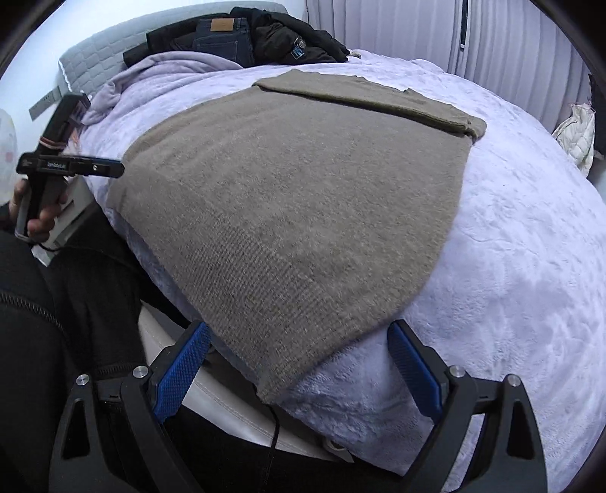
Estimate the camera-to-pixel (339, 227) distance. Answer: ~13.0 cm.
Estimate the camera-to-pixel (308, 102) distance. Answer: ~28.6 cm.
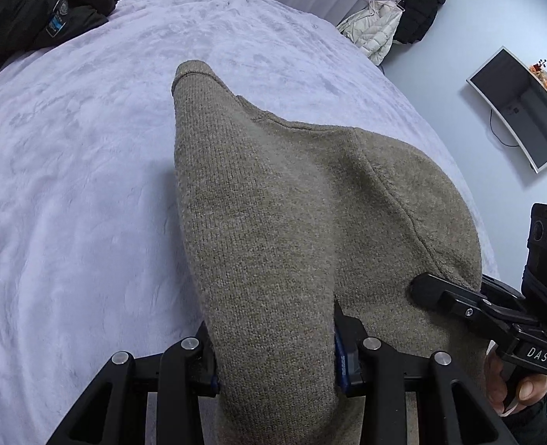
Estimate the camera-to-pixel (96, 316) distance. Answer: ~12.6 cm.
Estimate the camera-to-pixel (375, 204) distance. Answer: ~15.0 cm.
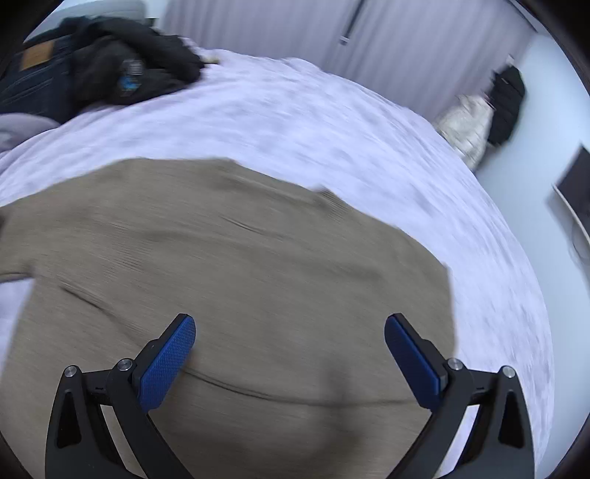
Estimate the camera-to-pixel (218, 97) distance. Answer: ~40.0 cm.
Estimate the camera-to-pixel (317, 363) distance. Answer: ~14.2 cm.
